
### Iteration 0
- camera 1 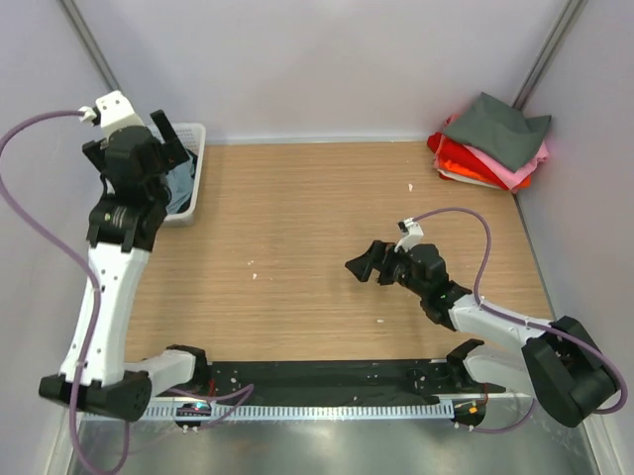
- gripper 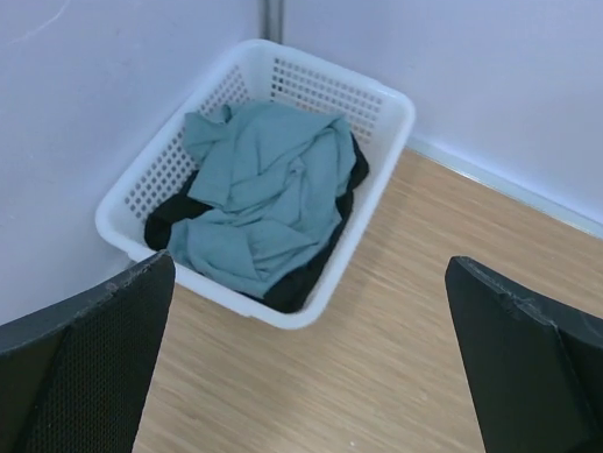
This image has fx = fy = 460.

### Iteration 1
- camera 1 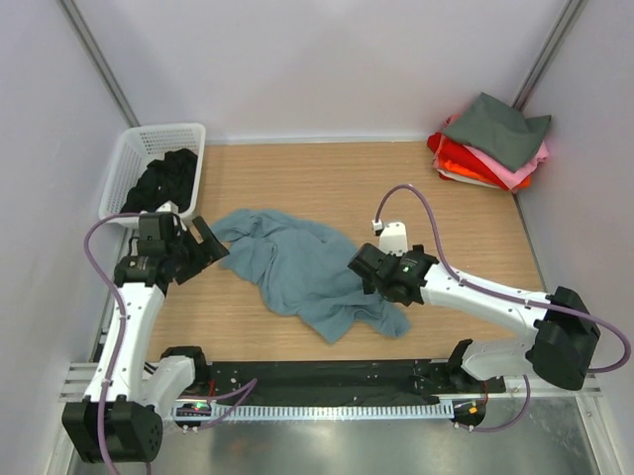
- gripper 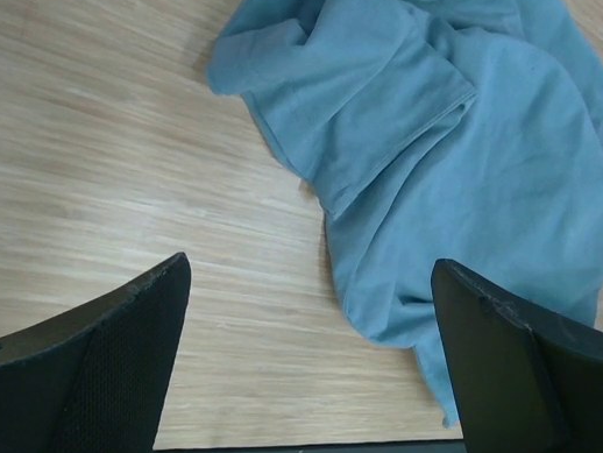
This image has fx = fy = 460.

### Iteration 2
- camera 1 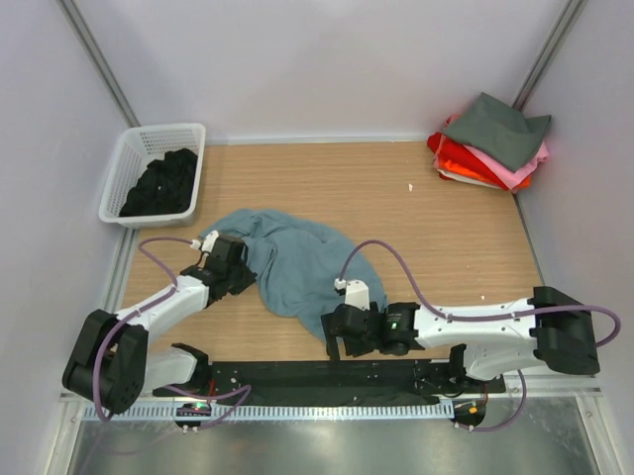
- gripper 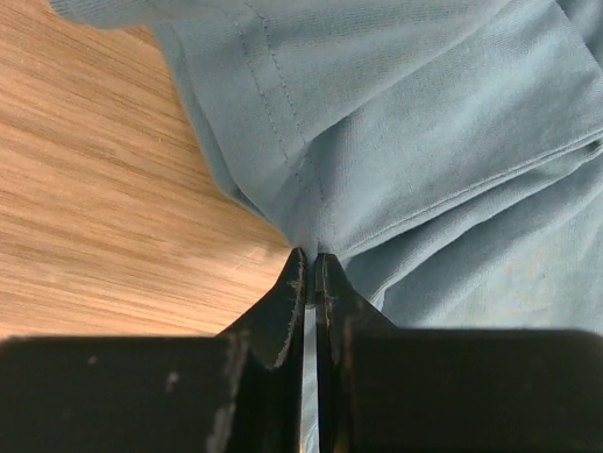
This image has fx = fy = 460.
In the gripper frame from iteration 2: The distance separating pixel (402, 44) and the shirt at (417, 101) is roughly 20 mm.
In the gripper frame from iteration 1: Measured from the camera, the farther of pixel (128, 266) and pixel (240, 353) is pixel (240, 353).
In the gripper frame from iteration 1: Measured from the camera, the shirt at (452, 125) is 283 mm away.
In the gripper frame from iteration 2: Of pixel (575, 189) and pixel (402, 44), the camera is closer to pixel (402, 44).
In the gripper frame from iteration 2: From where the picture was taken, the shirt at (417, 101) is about 140 mm away.
